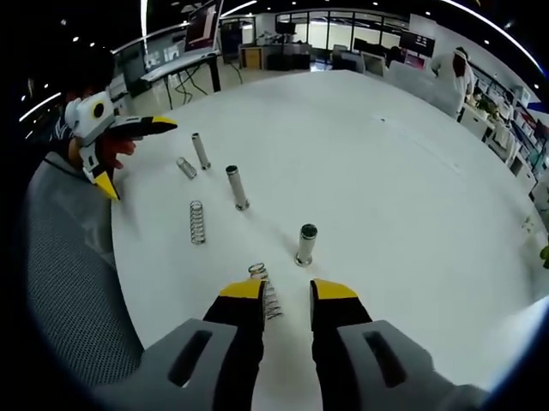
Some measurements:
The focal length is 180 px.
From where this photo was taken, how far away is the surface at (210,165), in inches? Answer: 10.3
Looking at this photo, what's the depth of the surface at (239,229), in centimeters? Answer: 19.0
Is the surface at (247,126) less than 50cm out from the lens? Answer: Yes.
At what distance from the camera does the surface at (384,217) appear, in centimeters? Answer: 19.5
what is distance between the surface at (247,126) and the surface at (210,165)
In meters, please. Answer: 0.130
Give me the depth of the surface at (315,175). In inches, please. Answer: 9.5
